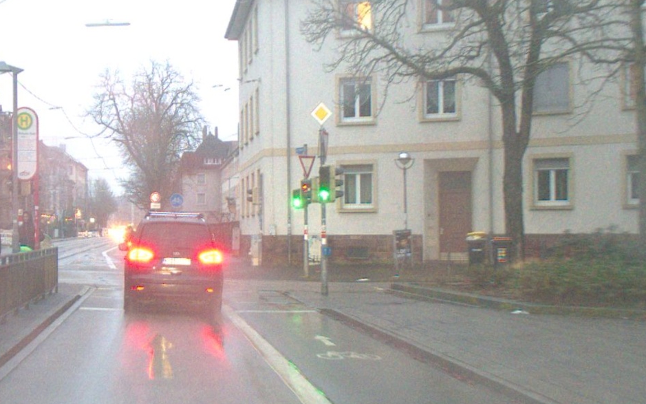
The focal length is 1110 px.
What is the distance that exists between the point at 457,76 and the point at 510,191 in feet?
20.1

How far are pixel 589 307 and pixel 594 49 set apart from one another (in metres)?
22.1

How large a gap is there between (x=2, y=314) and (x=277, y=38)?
2683 cm

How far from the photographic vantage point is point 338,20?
1347 inches

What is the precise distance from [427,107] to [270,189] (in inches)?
251

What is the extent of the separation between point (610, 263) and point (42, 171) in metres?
10.7

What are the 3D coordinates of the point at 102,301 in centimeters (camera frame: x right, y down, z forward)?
(-467, 200, 2316)

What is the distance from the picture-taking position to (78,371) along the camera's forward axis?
37.7 feet

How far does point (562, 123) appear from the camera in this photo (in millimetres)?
37970

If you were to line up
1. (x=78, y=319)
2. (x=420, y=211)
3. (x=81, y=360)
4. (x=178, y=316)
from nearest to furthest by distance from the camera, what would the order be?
(x=81, y=360) < (x=78, y=319) < (x=178, y=316) < (x=420, y=211)

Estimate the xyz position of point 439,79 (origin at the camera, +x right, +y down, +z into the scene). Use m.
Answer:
(3.54, -3.60, 34.78)

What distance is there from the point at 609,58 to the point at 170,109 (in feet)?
123

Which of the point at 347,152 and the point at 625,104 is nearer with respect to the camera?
the point at 625,104

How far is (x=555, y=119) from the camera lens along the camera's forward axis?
38.1 meters

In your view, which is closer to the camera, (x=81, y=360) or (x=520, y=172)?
(x=81, y=360)

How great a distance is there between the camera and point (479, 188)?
39.4 metres

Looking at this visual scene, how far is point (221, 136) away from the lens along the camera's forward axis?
90.2 feet

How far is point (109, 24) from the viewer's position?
4100 cm

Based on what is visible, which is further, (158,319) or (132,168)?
(132,168)

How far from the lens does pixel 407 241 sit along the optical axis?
37306 mm

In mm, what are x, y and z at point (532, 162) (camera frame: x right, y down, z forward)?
(7045, -1277, 38409)

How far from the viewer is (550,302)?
17.9 m

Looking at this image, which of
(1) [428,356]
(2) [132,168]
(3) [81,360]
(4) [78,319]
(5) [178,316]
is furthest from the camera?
(2) [132,168]
